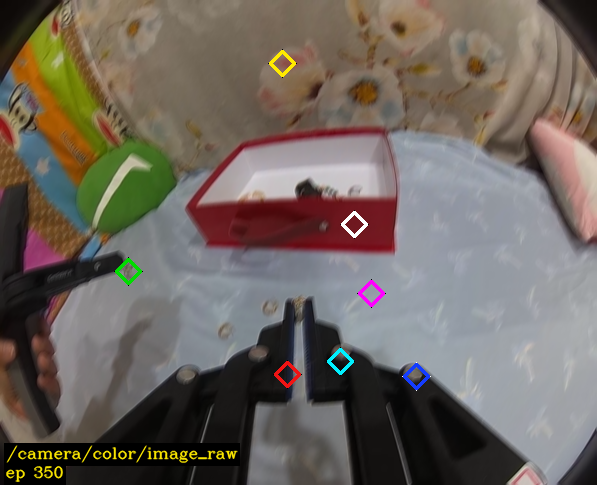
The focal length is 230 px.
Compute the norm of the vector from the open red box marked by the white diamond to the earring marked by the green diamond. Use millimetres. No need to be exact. Approx. 284 millimeters
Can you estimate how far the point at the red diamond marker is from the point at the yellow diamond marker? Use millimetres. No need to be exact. Approx. 567 millimeters
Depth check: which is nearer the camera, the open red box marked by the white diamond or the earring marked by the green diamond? The earring
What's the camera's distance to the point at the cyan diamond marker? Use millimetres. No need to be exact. Approx. 73 millimeters
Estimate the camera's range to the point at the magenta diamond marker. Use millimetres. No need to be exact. Approx. 270 millimeters
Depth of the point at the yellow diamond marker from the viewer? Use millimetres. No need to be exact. Approx. 394 millimeters
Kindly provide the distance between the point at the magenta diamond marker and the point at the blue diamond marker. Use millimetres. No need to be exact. Approx. 214 millimeters
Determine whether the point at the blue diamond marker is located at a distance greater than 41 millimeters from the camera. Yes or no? Yes
